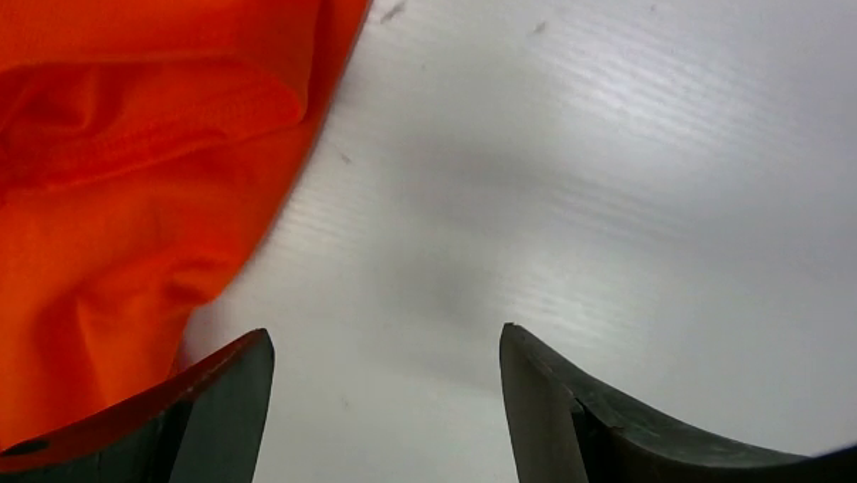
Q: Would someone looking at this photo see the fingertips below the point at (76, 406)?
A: no
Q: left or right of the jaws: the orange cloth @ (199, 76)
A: left
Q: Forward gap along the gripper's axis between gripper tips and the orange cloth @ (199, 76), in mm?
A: 86
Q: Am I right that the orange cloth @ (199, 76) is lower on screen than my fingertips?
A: no
